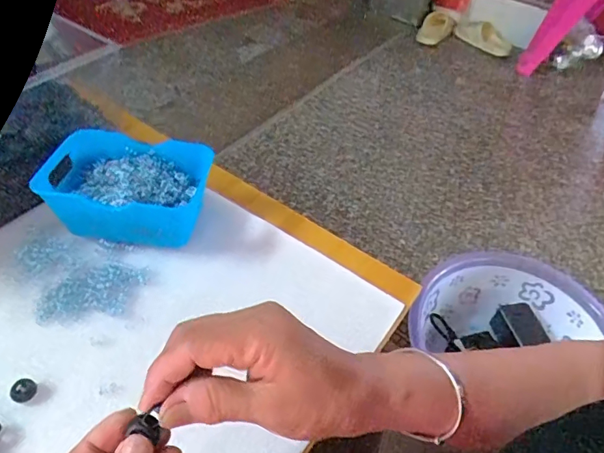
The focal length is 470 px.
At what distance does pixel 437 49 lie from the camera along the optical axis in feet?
5.884

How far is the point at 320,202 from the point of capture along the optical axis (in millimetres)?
1272

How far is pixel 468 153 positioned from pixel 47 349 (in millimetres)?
1286

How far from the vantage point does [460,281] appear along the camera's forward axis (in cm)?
79.9

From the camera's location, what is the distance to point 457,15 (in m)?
1.855

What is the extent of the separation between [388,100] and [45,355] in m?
1.367

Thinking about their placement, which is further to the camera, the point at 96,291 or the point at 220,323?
the point at 96,291

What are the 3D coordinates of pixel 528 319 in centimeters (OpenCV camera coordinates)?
(36.4, 15.0, 76.0)

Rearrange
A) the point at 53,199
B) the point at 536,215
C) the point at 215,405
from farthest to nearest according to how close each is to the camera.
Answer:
the point at 536,215 > the point at 53,199 > the point at 215,405

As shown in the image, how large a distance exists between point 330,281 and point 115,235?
217mm

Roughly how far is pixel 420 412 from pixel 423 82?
184.2cm

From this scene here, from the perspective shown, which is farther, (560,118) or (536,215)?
(560,118)

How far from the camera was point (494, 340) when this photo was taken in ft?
2.528

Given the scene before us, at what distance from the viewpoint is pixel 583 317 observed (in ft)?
2.396

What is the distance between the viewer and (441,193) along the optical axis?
129.5cm

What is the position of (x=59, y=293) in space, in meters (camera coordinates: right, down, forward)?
(-0.226, 0.063, 0.440)

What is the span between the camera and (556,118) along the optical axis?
152.5 cm

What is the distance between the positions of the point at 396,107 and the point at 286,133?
1.148 feet

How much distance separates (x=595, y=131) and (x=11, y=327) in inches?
63.54

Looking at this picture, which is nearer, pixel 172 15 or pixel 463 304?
pixel 463 304

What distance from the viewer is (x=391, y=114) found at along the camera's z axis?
1.462 metres

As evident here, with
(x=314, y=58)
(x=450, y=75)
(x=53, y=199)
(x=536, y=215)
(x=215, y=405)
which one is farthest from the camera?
(x=450, y=75)

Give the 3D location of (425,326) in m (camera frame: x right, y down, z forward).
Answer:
(0.196, 0.158, 0.746)
